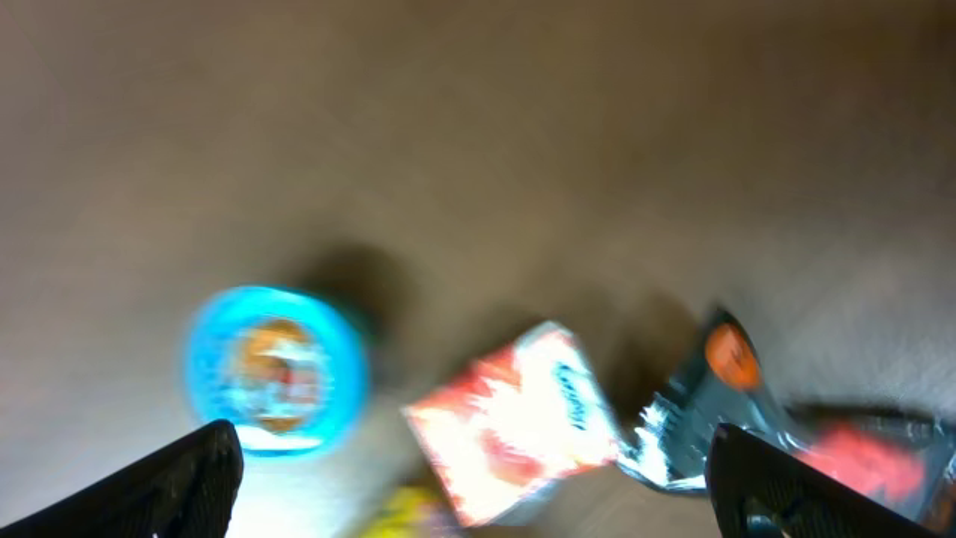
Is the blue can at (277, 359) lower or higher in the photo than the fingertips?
Higher
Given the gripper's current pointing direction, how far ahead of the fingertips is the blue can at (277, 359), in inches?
3.8 inches
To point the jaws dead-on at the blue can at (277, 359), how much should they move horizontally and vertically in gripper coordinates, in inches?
Left 3.3 inches; down 1.9 inches
